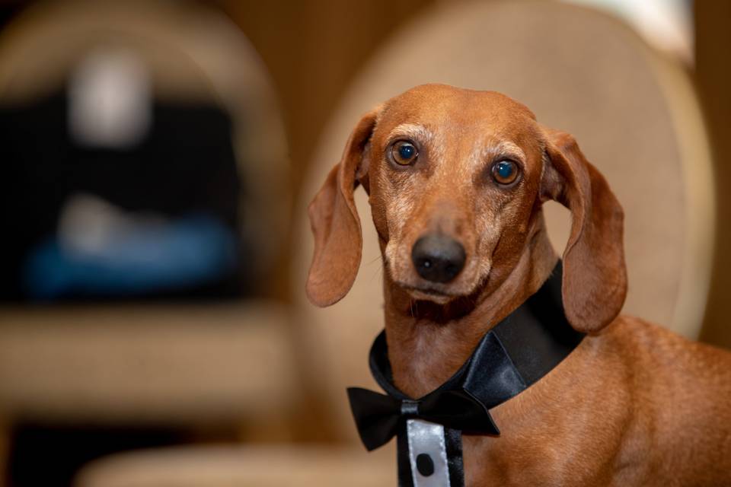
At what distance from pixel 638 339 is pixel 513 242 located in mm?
133

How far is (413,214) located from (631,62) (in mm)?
501

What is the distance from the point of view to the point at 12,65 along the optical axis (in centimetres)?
217

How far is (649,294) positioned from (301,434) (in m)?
1.37

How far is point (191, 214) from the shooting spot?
2.25 meters

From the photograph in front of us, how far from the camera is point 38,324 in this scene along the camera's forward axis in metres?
1.90

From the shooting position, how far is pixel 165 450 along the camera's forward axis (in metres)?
1.21

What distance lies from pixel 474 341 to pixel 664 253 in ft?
1.28

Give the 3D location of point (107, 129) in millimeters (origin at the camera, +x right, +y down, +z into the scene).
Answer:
(-680, -300, 2299)

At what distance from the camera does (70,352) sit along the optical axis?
182 cm

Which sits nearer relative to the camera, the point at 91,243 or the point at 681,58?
the point at 681,58

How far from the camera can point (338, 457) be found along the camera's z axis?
1.19 meters

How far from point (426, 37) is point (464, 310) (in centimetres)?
59

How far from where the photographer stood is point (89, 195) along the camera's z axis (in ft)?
7.32

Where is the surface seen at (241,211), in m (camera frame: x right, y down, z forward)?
(-0.32, -0.08, 2.22)

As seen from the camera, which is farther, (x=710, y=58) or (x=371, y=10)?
(x=371, y=10)

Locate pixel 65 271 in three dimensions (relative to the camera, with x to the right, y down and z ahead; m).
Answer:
(-0.74, 0.07, 2.16)

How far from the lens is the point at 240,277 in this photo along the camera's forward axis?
7.41ft

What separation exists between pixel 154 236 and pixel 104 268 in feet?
0.49

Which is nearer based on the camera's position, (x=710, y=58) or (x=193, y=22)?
(x=710, y=58)

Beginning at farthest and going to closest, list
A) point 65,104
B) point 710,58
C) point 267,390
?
point 65,104 > point 267,390 > point 710,58

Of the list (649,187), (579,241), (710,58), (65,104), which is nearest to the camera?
(579,241)

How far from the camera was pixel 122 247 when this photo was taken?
2.18m
